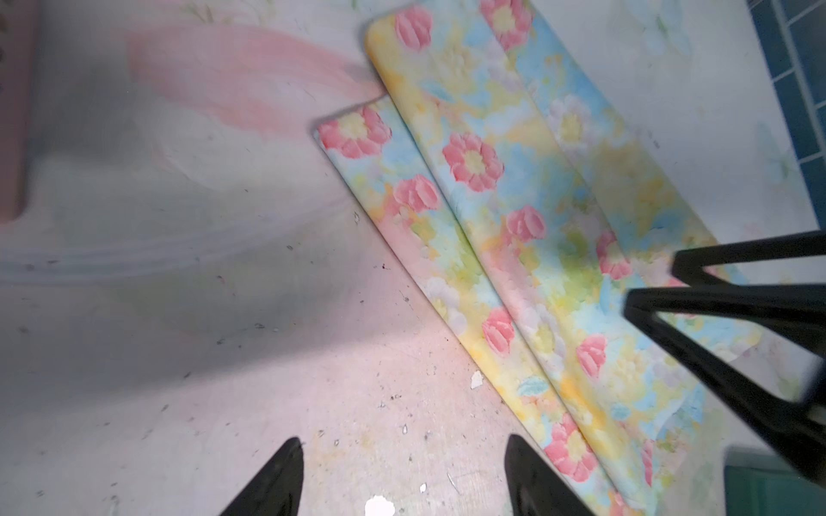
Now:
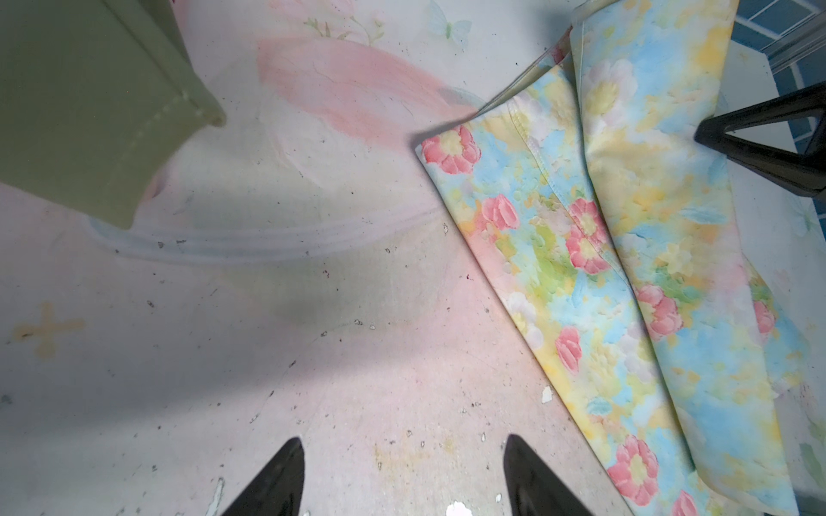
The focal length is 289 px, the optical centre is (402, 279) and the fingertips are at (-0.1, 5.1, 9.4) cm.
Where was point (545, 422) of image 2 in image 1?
[474, 408]
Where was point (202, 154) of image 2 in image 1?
[70, 167]
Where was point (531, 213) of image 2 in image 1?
[453, 191]
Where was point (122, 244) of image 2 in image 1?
out of view
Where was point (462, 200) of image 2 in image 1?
[368, 185]
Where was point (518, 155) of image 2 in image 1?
[434, 130]
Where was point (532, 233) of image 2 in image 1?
[454, 212]
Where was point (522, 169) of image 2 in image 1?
[439, 146]
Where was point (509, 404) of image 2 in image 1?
[434, 393]
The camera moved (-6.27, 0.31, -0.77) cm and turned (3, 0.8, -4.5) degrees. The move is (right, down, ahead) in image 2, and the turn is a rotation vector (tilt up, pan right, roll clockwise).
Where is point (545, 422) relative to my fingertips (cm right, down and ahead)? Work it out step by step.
Same point in image 1: (474, 408)
Lens distortion: small
With the camera's turn undone = (474, 408) rotated by (-3, -0.8, 4.5) degrees = (460, 431)
Disparity in x = 460 - 545 = -85 px
Pixels from centre = 460 - 402 = 58 px
Depth = (focal length * move right - pixels from centre * move ahead) / disparity = (289 * (-6.27) - 58 * (-0.77)) / (-85) = (-1812.03 - (-44.66)) / (-85) = -1767.37 / (-85) = 20.8 cm
Right of the camera ≈ 10.3 cm
Down from the camera ≈ 9.6 cm
Offset = (right, down, depth) - fingertips = (10.3, 9.6, 20.8) - (-0.1, 5.1, 9.4) = (10.4, 4.5, 11.4) cm
Between the fingers? no
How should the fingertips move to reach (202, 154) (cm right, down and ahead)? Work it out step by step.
Same point in image 1: (70, 167)
Lens distortion: small
With the camera's turn undone = (70, 167) rotated by (-3, -0.8, 4.5) degrees = (77, 157)
Disparity in x = 77 - 202 = -125 px
Pixels from centre = 77 - 402 = -325 px
Depth = (focal length * move right - pixels from centre * move ahead) / disparity = (289 * (-6.27) - (-325) * (-0.77)) / (-125) = (-1812.03 - 250.25) / (-125) = -2062.28 / (-125) = 16.5 cm
Right of the camera ≈ -11.4 cm
Down from the camera ≈ -6.7 cm
Offset = (right, down, depth) - fingertips = (-11.4, -6.7, 16.5) - (-0.1, 5.1, 9.4) = (-11.3, -11.8, 7.1) cm
Between the fingers? no
